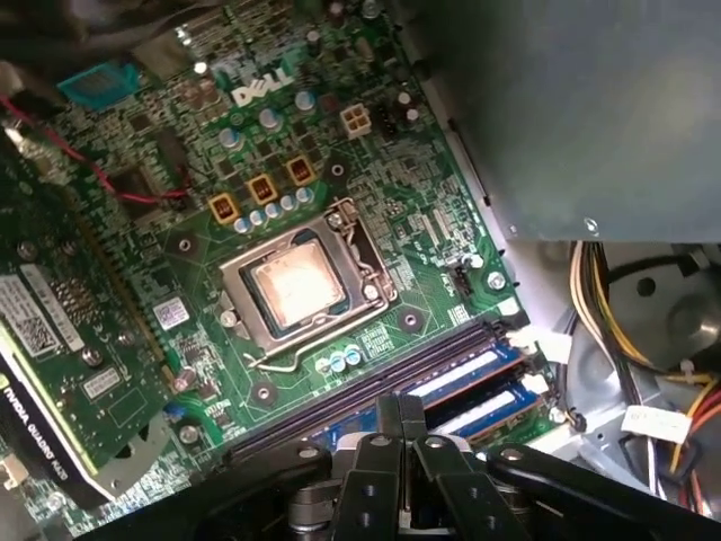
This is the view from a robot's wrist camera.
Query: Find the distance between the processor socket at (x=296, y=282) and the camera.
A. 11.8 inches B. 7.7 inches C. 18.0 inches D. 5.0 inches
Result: B
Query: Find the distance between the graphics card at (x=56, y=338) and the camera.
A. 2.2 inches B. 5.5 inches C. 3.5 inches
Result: B
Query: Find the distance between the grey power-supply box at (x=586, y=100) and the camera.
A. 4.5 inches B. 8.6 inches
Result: A
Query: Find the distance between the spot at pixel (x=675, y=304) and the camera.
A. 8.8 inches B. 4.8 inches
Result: A
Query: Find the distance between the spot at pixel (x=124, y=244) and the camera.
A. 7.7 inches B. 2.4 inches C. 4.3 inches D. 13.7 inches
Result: A
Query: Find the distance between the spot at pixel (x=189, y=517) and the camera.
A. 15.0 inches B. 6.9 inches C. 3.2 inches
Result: C
